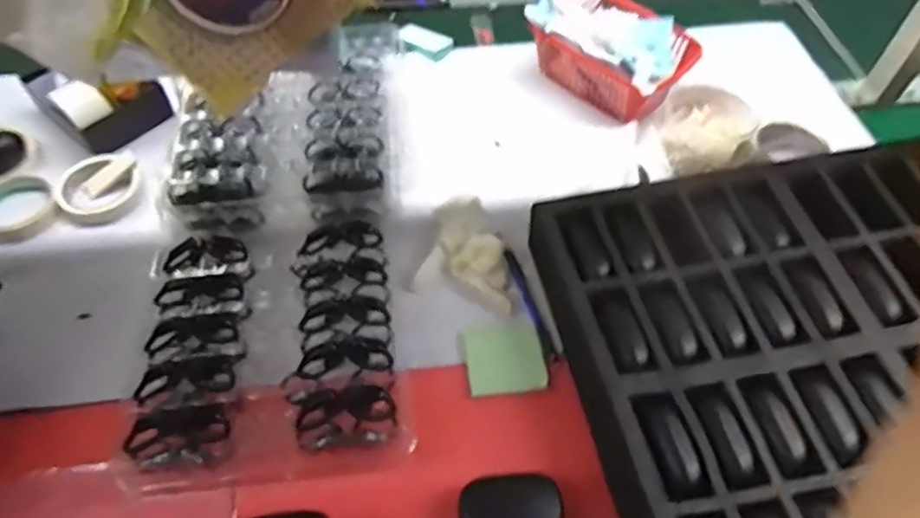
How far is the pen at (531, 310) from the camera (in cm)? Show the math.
Edge pixels: (507, 248), (553, 361)
True size across the view ≈ 13.0 cm
Size in pixels = sqrt((553 - 507)^2 + (361 - 248)^2) = 122 px
Focal length ≈ 610 px
Depth = focal length * true size / size in pixels = 610 * 13.0 / 122 = 65.0 cm
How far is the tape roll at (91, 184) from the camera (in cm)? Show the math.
Edge pixels: (53, 188), (140, 188)
True size across the view ≈ 10.6 cm
Size in pixels = 140 - 53 = 87 px
Depth = focal length * true size / size in pixels = 610 * 10.6 / 87 = 74.3 cm
